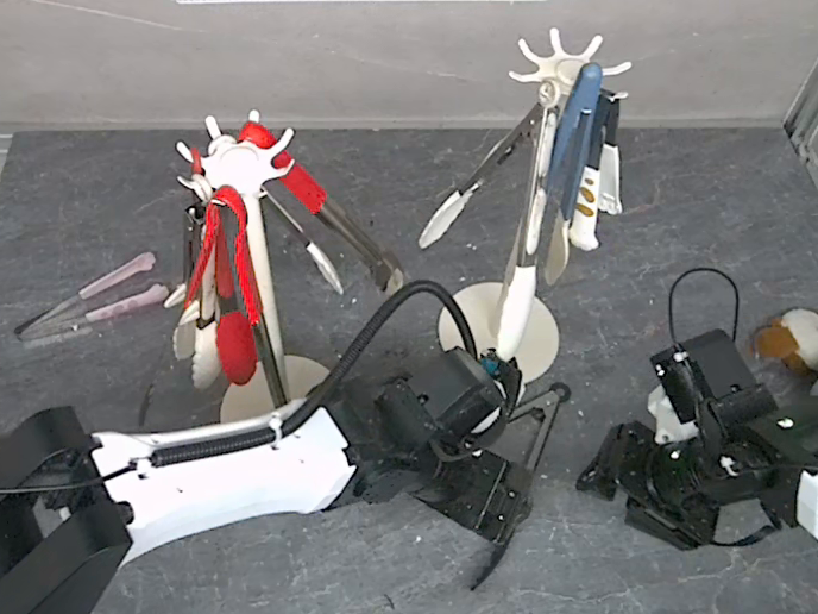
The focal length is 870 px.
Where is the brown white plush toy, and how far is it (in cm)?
(803, 336), 99.0 cm
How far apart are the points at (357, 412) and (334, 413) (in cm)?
2.0
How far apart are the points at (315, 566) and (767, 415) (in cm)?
45.5
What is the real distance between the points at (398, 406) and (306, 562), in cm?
29.4
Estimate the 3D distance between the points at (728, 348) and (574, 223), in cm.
17.8
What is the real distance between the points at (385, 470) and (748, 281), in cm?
67.1
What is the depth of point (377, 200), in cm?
115.3
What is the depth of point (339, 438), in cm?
58.9
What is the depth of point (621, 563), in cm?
85.6
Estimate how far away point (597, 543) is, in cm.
86.9
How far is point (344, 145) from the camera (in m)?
1.22
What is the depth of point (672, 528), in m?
0.74
